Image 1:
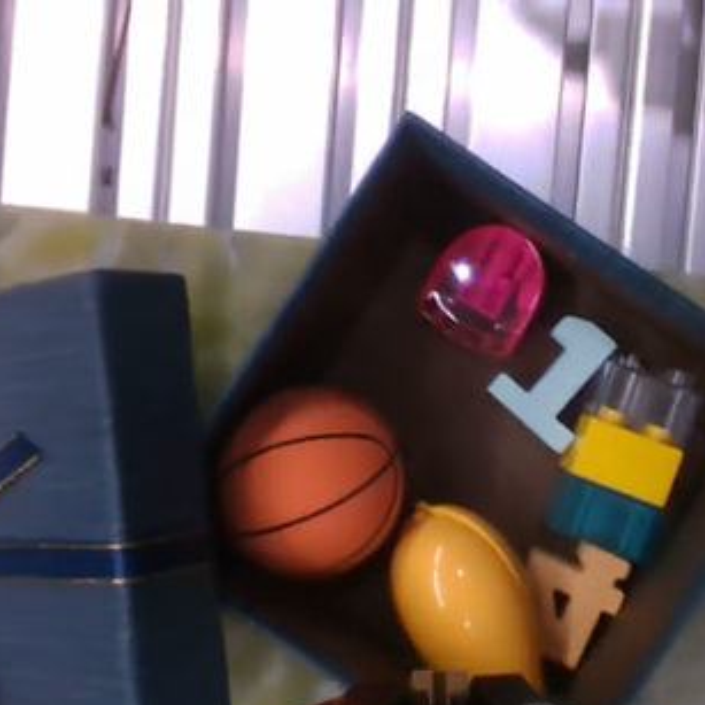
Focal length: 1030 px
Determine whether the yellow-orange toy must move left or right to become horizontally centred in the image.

left

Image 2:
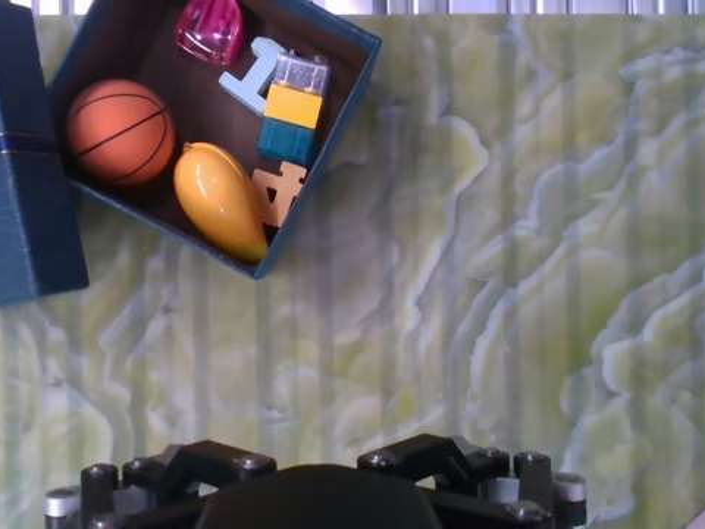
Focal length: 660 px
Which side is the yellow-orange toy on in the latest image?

left

